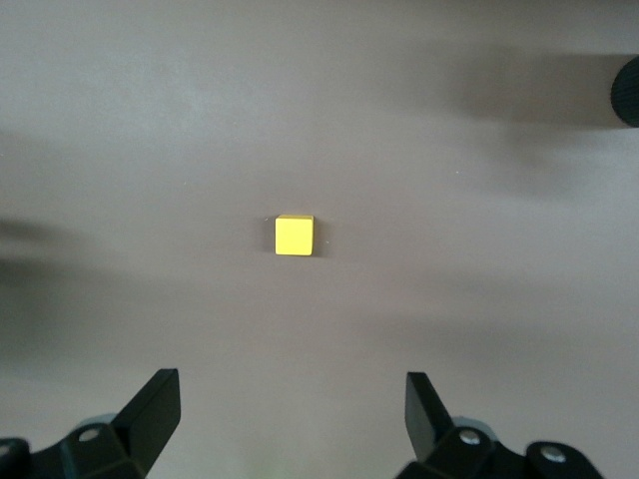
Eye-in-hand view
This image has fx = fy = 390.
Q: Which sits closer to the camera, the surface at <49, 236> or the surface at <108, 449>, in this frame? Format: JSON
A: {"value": "surface at <108, 449>"}
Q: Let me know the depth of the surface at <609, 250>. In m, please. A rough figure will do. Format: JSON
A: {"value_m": 0.56}
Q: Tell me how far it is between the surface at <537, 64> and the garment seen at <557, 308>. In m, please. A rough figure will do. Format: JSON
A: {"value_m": null}
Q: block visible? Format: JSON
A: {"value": true}
